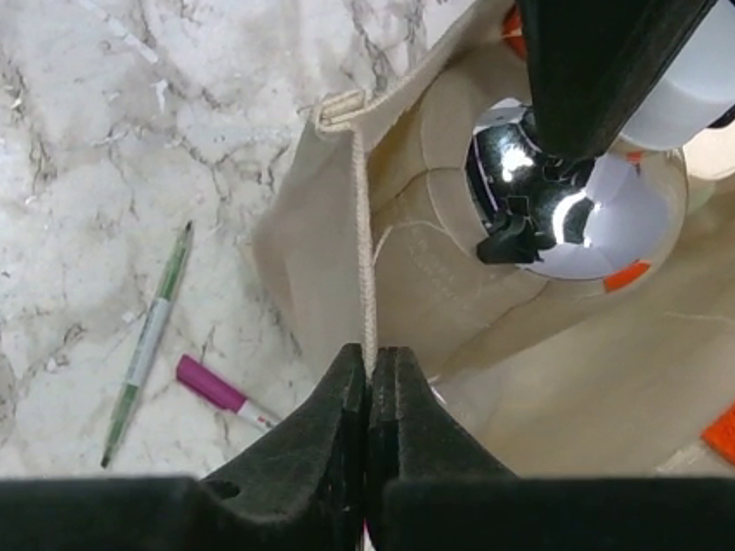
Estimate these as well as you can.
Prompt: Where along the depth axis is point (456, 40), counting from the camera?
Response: 158 mm, roughly.

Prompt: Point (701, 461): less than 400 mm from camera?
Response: yep

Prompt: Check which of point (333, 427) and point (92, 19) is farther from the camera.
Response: Point (92, 19) lies farther out.

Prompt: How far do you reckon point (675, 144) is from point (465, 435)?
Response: Around 75 mm.

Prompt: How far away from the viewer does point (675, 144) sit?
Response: Roughly 128 mm.

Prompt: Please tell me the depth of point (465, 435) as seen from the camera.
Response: About 94 mm.

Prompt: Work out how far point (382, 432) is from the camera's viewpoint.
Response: Somewhere near 96 mm.

